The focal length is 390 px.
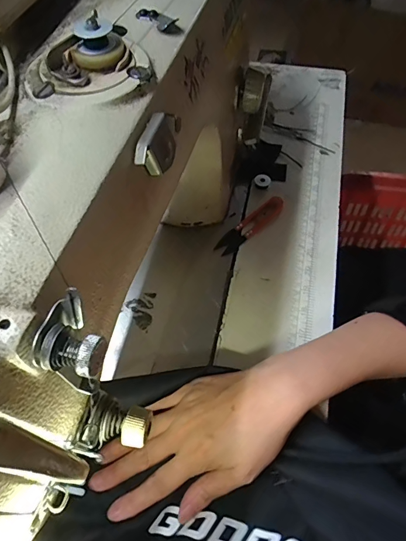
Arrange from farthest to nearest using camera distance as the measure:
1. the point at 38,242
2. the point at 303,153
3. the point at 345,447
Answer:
the point at 303,153
the point at 345,447
the point at 38,242

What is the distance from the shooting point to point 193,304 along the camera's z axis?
402 millimetres

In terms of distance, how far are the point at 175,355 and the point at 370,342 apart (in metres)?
0.173

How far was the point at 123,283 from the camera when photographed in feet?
0.651

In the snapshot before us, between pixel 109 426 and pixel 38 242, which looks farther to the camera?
pixel 109 426

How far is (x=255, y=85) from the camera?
381 millimetres

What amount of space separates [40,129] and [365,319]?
0.285 metres

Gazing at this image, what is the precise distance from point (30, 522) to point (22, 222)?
0.122 m

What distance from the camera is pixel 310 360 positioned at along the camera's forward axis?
0.983 ft

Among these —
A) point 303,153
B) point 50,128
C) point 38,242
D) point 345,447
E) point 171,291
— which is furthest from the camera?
point 303,153

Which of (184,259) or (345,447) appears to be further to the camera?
(184,259)

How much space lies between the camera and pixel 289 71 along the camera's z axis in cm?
60.4

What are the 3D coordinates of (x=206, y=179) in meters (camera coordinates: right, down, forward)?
(0.003, -0.095, 0.398)

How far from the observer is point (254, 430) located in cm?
27.9

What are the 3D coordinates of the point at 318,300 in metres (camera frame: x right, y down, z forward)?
(0.121, 0.031, 0.402)

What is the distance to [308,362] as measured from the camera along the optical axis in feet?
0.977

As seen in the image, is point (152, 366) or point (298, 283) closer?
point (152, 366)

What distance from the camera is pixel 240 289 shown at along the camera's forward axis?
0.410 meters

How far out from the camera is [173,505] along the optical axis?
299mm

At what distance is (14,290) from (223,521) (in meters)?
0.250

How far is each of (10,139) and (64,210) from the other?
0.053 meters

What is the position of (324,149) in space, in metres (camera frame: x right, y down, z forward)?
(0.162, -0.162, 0.513)

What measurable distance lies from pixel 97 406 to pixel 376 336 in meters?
0.223
